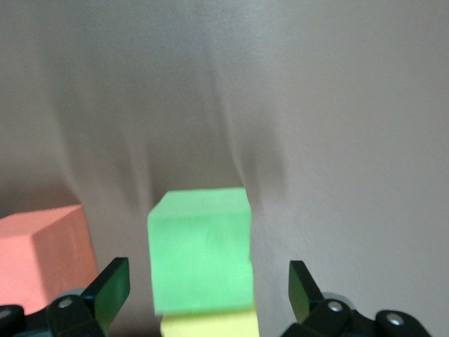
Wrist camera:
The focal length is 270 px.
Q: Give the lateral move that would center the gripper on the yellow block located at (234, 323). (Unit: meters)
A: Right: 0.015 meters
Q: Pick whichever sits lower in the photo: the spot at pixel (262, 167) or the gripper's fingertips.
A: The gripper's fingertips
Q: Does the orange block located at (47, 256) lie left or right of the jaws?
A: Left
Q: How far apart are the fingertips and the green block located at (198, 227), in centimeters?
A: Approx. 3.4 centimeters
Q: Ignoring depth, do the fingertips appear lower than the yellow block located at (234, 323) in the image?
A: No
